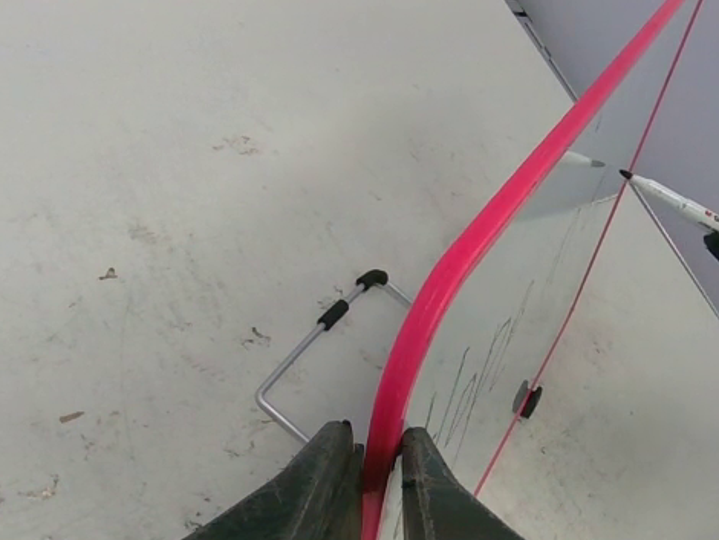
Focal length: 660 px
- In this image, is the white pen at (702, 216) less than 16 centimeters from the tips of the fingers? True or false?
- False.
